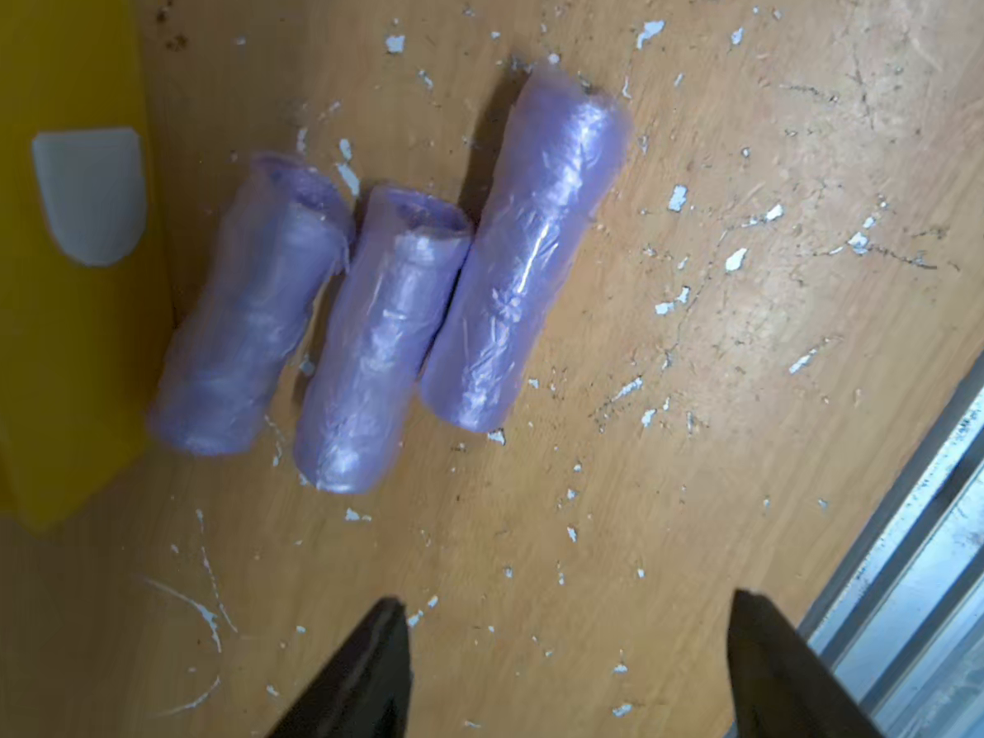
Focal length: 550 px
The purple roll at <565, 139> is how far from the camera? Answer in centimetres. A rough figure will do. 15 centimetres
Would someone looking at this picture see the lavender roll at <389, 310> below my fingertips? no
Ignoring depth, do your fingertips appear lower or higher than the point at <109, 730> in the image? higher
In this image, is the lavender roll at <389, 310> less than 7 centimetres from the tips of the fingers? no
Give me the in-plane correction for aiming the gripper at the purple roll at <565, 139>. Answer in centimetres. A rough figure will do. 0 centimetres right and 6 centimetres up
